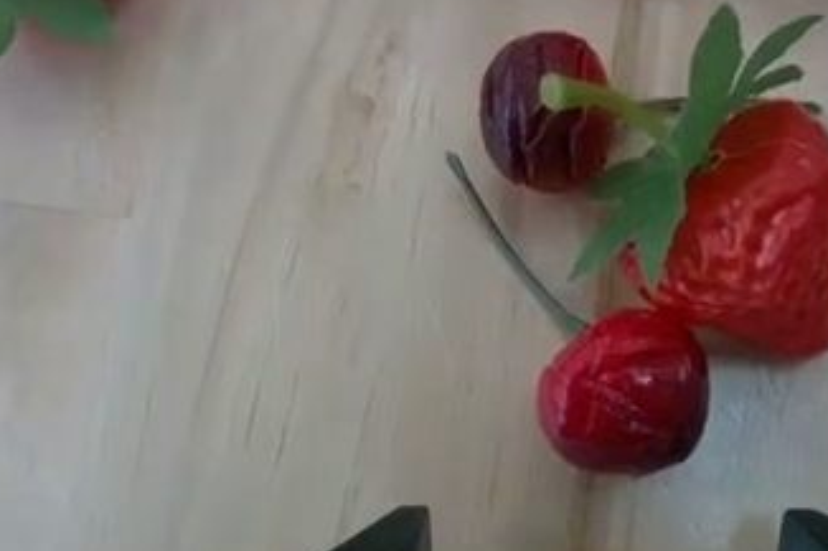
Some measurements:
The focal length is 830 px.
From this photo, how wide is the red cherry? Give it in centimeters. Answer in JSON.
=> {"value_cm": 2.3}
Compute the depth of the red cherry in camera coordinates. Give it in centimeters. Answer in JSON.
=> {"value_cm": 10.6}
How far is the strawberry at pixel [755, 189] to the red cherry at pixel [626, 392]? Give it in centimeters. Answer in JSON.
=> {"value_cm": 2.9}
How far away from the viewer does the strawberry sit? Give it in centimeters. Answer in JSON.
=> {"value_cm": 9.9}
